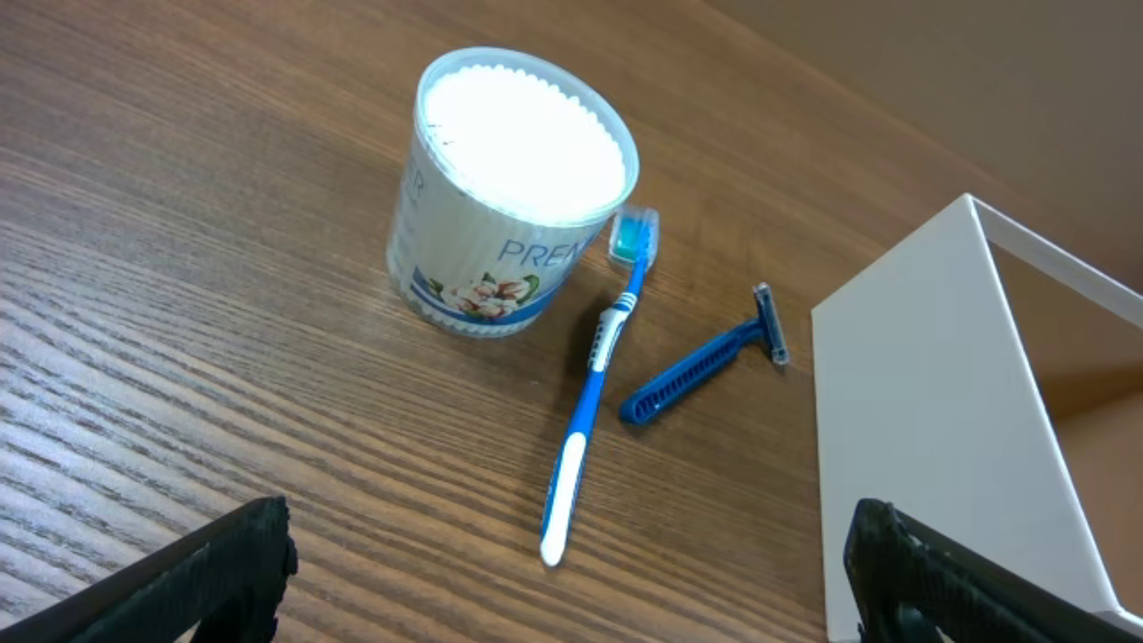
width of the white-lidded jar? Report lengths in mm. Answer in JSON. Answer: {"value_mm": 70}
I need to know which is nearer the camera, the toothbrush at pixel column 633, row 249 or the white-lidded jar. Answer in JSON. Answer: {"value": "white-lidded jar"}
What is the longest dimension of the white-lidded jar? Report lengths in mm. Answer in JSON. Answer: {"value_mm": 110}
